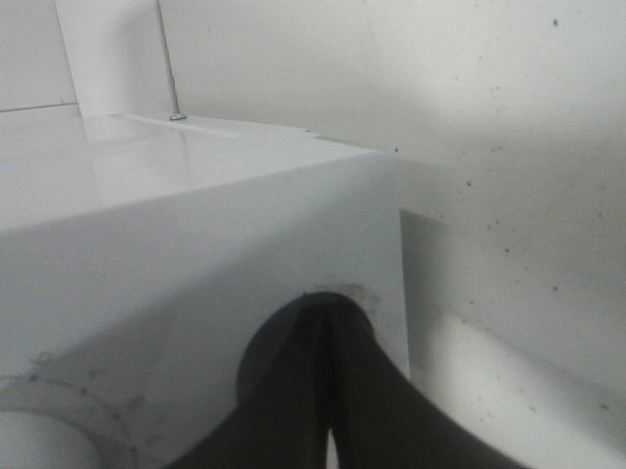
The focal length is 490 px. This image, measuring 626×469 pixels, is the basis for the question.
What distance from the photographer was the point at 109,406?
8.6 cm

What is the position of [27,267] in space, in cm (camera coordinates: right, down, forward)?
(-4.4, 0.8, 7.7)

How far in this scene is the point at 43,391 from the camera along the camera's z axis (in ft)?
0.26

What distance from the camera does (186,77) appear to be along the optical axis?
29.4cm

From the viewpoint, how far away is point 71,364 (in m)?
0.08

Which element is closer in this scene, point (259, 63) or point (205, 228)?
point (205, 228)

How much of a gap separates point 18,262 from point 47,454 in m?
0.03

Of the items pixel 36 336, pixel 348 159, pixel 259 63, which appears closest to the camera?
pixel 36 336

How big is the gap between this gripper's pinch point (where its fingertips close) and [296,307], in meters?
0.02

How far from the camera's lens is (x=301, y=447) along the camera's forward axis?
0.06 meters

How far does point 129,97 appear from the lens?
17.21 inches

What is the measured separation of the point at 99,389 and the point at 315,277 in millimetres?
45

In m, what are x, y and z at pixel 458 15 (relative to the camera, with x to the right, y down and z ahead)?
(0.032, -0.045, 0.110)

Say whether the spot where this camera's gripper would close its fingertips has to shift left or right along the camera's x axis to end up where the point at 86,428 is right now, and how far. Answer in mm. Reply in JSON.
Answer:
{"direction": "left", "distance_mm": 39}

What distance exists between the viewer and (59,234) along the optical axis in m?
0.08

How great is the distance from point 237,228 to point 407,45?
0.07 m

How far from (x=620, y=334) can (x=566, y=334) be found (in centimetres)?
1.1

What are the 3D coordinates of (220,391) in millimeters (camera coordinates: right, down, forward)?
(-18, 34, 96)

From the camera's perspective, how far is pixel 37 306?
0.08 m

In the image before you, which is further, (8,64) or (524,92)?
(8,64)

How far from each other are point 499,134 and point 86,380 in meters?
0.09

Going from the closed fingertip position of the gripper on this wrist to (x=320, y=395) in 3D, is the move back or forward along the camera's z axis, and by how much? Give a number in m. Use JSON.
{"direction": "back", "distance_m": 0.038}

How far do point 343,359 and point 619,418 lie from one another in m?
0.05

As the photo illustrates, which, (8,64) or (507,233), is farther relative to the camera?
(8,64)

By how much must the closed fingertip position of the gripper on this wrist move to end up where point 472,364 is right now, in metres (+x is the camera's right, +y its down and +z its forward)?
(0.041, 0.007, 0.006)

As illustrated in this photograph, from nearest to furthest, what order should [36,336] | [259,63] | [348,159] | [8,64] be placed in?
[36,336], [348,159], [259,63], [8,64]

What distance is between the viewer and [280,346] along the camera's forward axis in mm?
98
